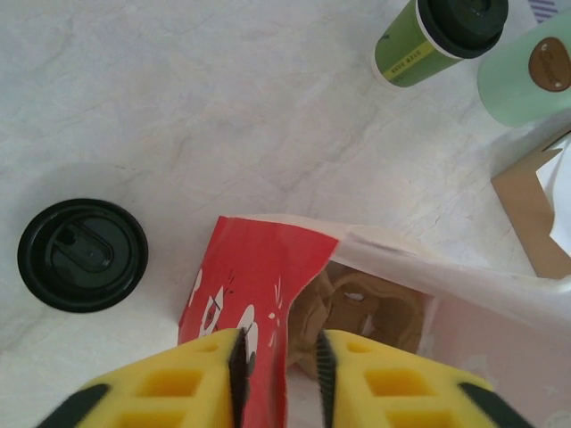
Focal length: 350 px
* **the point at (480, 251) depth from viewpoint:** 0.429m
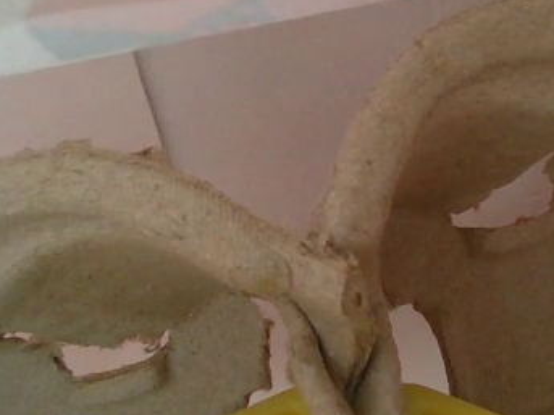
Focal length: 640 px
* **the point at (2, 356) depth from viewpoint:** 0.107m
